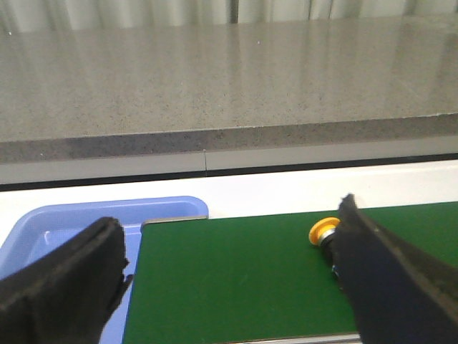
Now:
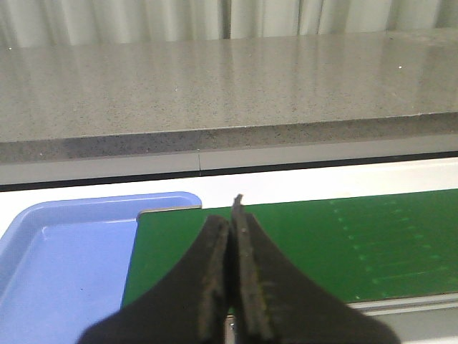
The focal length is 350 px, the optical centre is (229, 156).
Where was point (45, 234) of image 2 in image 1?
[47, 240]
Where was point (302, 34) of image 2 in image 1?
[313, 18]
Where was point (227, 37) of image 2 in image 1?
[235, 21]
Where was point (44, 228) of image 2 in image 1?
[46, 233]
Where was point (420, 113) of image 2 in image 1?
[439, 113]
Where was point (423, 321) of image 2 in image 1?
out of view
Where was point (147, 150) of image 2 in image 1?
[152, 151]
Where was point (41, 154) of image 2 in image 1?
[41, 154]
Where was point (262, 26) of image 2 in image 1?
[272, 9]
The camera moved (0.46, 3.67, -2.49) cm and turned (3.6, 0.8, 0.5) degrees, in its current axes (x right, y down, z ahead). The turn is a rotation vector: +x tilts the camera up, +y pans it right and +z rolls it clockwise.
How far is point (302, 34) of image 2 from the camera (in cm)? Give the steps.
In image 1: (313, 18)
Lens distortion: small
With the camera's turn undone = (313, 18) rotated by (-3.6, -0.8, -0.5) degrees = (305, 43)
Shift in y = 43 − 34 = 9 px, too small to triangulate
Estimated depth ≈ 112.2 cm
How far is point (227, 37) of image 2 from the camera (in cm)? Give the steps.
In image 1: (235, 21)
Lens distortion: small
With the camera's turn undone = (235, 21) rotated by (-3.6, -0.8, -0.5) degrees = (229, 46)
Shift in y = 46 − 37 = 9 px, too small to triangulate
Estimated depth ≈ 112.5 cm
